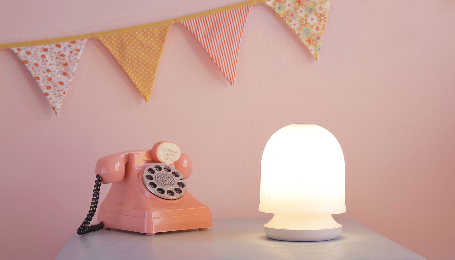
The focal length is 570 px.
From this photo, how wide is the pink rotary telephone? ~21.3 cm.
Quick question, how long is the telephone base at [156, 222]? ~20.3 cm.
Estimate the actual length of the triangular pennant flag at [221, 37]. ~16.3 cm.
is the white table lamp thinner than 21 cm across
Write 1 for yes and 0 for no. 1
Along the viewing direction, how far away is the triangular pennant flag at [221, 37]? ~128.8 cm.
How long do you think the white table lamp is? ~19.8 cm.
